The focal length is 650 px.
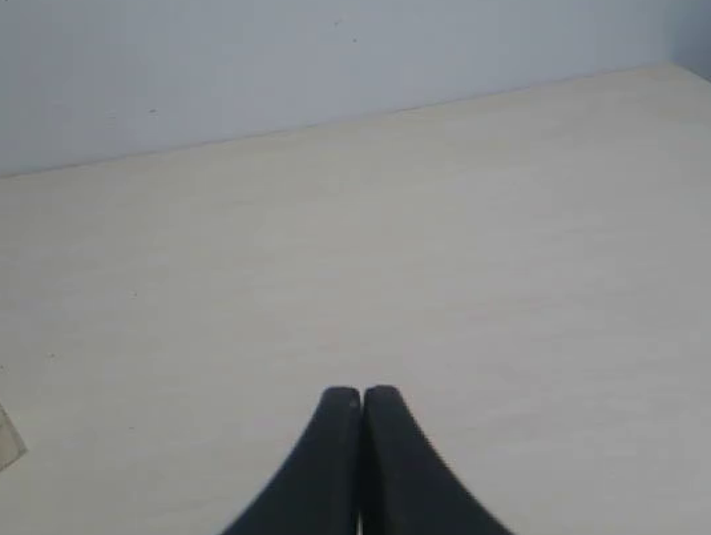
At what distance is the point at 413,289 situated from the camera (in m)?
0.436

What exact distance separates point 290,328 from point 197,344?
5.9 centimetres

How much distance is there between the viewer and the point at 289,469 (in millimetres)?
88

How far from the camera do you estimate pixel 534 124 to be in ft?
2.001

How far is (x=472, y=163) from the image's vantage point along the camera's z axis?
1.852 ft

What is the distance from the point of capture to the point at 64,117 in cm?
61.5

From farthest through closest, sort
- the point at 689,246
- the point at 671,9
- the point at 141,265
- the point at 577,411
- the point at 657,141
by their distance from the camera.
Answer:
1. the point at 671,9
2. the point at 657,141
3. the point at 141,265
4. the point at 689,246
5. the point at 577,411

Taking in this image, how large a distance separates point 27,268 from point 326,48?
32.3 centimetres

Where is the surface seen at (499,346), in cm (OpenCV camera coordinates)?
(8.4, 4.6, 38.5)

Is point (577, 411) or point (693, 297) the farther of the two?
point (693, 297)

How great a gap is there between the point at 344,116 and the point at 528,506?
0.453 meters

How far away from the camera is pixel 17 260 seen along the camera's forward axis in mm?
514

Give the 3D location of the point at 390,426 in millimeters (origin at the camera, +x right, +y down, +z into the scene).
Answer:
(5, 24, 100)

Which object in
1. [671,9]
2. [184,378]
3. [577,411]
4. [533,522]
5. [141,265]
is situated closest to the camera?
[533,522]

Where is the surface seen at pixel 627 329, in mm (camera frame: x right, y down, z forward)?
(160, 36, 386)

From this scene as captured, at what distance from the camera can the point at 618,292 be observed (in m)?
0.414

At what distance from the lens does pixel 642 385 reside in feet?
1.155

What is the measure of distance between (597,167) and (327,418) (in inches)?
19.36

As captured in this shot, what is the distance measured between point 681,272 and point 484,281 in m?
0.124

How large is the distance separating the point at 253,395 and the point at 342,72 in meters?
0.369

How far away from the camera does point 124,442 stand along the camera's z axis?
35.9 centimetres

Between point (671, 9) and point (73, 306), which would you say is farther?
point (671, 9)
